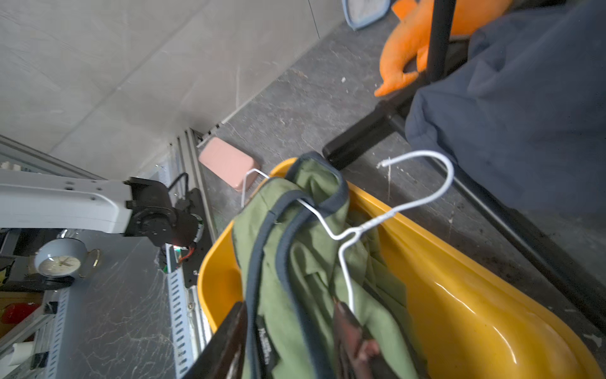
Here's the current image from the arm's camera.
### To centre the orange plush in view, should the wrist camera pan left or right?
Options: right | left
right

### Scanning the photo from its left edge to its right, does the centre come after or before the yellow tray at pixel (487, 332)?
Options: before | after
before

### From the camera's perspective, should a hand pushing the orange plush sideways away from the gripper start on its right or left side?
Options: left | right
left

